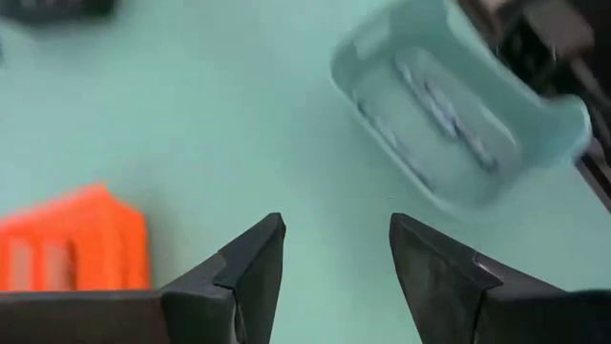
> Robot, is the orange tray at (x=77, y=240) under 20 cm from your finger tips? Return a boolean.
false
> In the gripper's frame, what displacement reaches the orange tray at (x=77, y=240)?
24.0 cm left, 11.0 cm down, 16.6 cm forward
